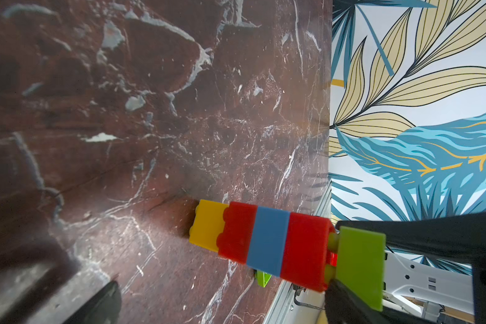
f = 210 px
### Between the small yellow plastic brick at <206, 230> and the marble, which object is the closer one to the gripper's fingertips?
small yellow plastic brick

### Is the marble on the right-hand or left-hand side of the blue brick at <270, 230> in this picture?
left

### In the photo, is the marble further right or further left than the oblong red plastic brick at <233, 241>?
left

